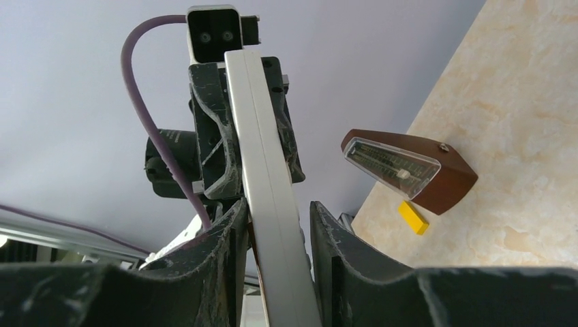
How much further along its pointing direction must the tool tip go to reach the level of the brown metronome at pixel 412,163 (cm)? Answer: The brown metronome at pixel 412,163 is 21.0 centimetres ahead.
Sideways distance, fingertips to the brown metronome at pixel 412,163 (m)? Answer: From here, 0.192 metres to the right.
